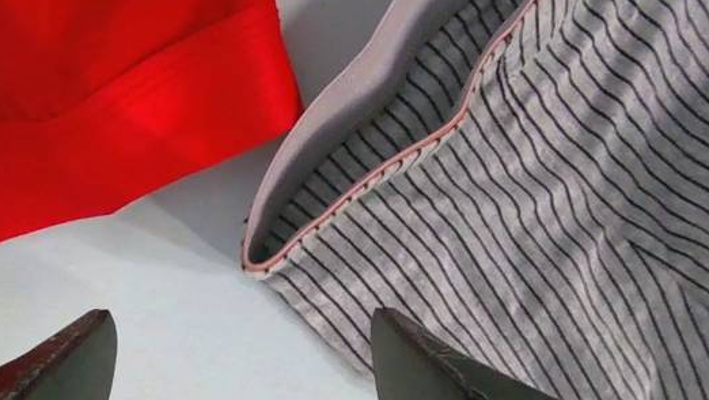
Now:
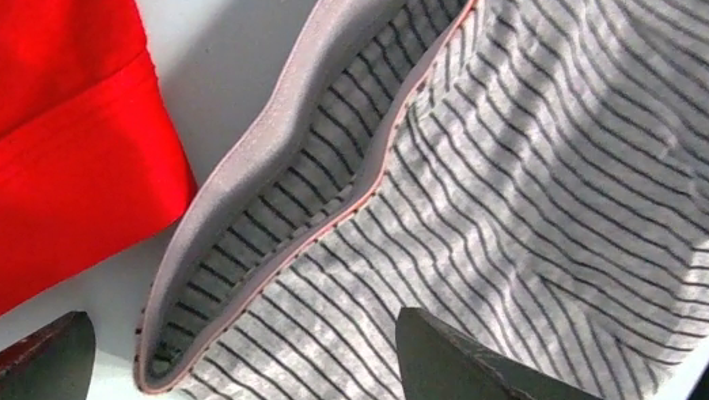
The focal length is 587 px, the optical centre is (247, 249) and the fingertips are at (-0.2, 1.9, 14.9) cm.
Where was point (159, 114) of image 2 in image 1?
[277, 49]
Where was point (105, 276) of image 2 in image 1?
[223, 179]
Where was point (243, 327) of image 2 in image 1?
[334, 246]
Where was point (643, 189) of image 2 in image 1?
out of view
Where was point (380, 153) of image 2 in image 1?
[467, 99]
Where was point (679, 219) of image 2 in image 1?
out of view
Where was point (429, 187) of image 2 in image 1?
[517, 141]
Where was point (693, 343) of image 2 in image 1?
out of view
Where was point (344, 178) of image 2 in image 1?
[435, 125]
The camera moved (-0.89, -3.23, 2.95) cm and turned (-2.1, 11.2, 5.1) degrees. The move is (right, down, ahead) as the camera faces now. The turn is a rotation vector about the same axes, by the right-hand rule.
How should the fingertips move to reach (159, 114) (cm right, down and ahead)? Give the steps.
In image 1: (277, 49)
Lens distortion: small
Without the rotation = (277, 49) rotated by (2.1, -11.2, -5.1) degrees = (142, 25)
Parallax in y = 25 − 114 = -89 px
Pixels from centre = 25 − 249 = -224 px
Depth = (focal length × move down − pixels from centre × move ahead) ÷ parallax = (587 × (-3.23) − (-224) × 2.95) ÷ (-89) = (-1896.01 − (-660.8)) ÷ (-89) = -1235.21 ÷ (-89) = 13.9 cm
Right of the camera = (x − centre x) × depth ÷ focal length = (159 − 247) × 13.9 ÷ 587 = -2.1 cm
Down from the camera = (y − centre y) × depth ÷ focal length = (114 − 249) × 13.9 ÷ 587 = -3.2 cm
Offset = (right, down, depth) − fingertips = (-2.1, -3.2, 13.9) − (-0.2, 1.9, 14.9) = (-1.9, -5.1, -1.0) cm
Is that point where the fingertips would close? no
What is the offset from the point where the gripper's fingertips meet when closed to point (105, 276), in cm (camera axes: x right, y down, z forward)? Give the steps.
In image 1: (223, 179)
Lens distortion: small
Without the rotation = (223, 179) rotated by (2.1, -11.2, -5.1) degrees = (98, 162)
Parallax in y = 162 − 276 = -114 px
Pixels from centre = 162 − 249 = -87 px
Depth = (focal length × move down − pixels from centre × move ahead) ÷ parallax = (587 × (-3.23) − (-87) × 2.95) ÷ (-114) = (-1896.01 − (-256.65)) ÷ (-114) = -1639.36 ÷ (-114) = 14.4 cm
Right of the camera = (x − centre x) × depth ÷ focal length = (105 − 247) × 14.4 ÷ 587 = -3.5 cm
Down from the camera = (y − centre y) × depth ÷ focal length = (276 − 249) × 14.4 ÷ 587 = 0.7 cm
Offset = (right, down, depth) − fingertips = (-3.5, 0.7, 14.4) − (-0.2, 1.9, 14.9) = (-3.3, -1.2, -0.5) cm
Is that point where the fingertips would close? maybe
